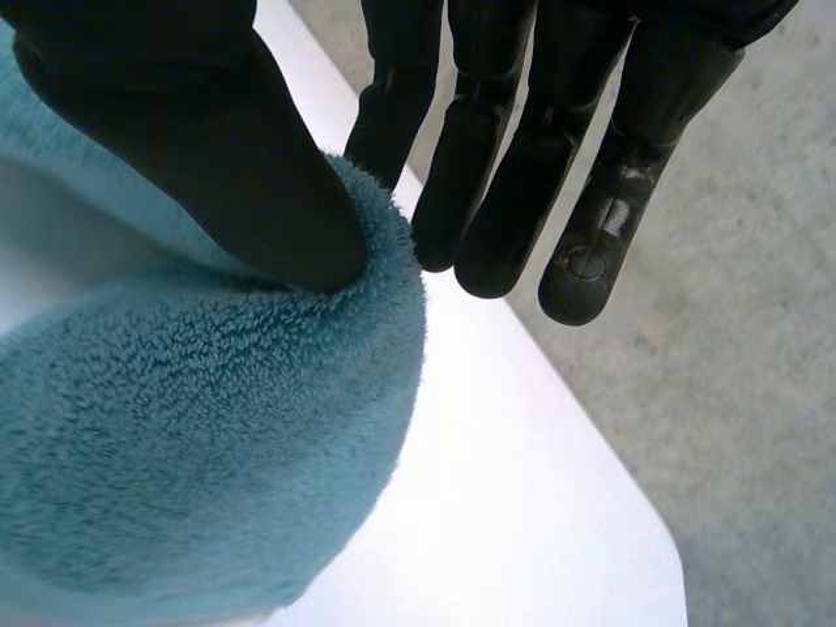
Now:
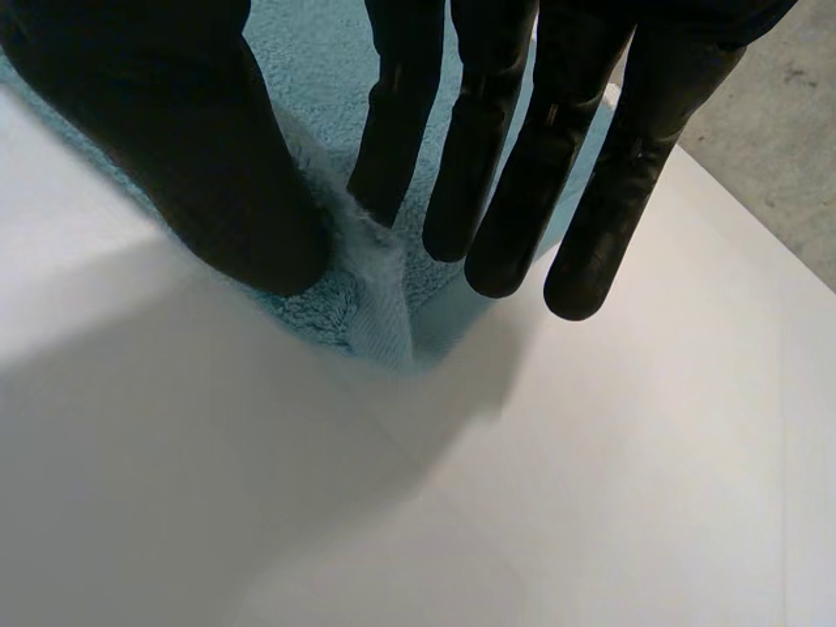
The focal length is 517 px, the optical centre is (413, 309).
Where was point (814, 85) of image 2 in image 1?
[654, 351]
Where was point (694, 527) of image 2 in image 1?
out of view
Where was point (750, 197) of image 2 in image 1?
[603, 423]
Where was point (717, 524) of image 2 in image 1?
out of view
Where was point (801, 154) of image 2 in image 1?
[641, 400]
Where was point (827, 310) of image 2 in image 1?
[648, 540]
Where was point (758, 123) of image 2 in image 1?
[613, 368]
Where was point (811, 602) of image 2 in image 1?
out of view
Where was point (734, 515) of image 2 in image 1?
out of view
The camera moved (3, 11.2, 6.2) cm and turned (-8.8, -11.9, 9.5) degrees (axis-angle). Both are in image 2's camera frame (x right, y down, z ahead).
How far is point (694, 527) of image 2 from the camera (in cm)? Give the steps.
Match in image 1: out of view, so can't triangulate
Estimated depth ≈ 17.4 cm
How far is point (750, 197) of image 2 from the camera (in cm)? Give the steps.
Match in image 1: (603, 423)
Lens distortion: small
With the camera's turn undone = (603, 423) rotated by (8.8, 11.9, -9.5) degrees = (743, 305)
Shift in y = 305 − 197 = 108 px
Pixels from centre = 305 − 309 = -4 px
Depth = (focal length × move down − pixels from centre × move ahead) / shift = (517 × 11.2 − (-4) × 6.2) / 108 = (5790.4 − (-24.8)) / 108 = 5815.2 / 108 = 53.8 cm
